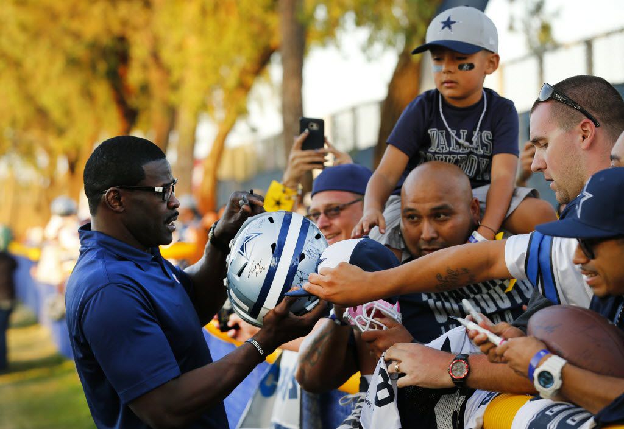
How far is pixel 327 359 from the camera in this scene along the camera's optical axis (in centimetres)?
419

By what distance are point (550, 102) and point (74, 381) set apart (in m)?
10.8

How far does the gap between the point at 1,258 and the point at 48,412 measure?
5.68 meters

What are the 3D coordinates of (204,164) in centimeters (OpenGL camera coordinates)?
(-340, 158, -2392)

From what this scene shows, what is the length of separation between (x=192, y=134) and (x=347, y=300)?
1980cm

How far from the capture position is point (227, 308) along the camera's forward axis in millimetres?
5754

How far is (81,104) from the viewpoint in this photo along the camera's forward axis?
87.1 ft

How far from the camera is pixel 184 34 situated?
19.7 metres

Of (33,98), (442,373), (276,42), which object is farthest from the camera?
(33,98)

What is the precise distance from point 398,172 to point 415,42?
785cm

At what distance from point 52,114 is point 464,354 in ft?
90.1

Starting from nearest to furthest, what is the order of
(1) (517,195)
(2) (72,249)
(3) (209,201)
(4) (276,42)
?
(1) (517,195) → (2) (72,249) → (4) (276,42) → (3) (209,201)

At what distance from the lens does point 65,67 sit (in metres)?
24.9

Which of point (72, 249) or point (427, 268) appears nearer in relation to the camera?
point (427, 268)

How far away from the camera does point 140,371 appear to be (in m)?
3.34

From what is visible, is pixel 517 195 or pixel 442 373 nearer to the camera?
pixel 442 373

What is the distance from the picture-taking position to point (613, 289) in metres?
2.72

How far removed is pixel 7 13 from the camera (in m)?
23.8

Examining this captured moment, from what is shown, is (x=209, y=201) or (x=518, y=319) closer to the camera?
(x=518, y=319)

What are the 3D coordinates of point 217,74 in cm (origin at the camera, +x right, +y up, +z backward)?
(-252, 373, -2009)

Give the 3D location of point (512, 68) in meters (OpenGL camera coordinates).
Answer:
(4.28, 3.13, -16.16)

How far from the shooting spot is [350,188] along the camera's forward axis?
587 cm

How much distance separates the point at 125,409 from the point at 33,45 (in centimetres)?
2346
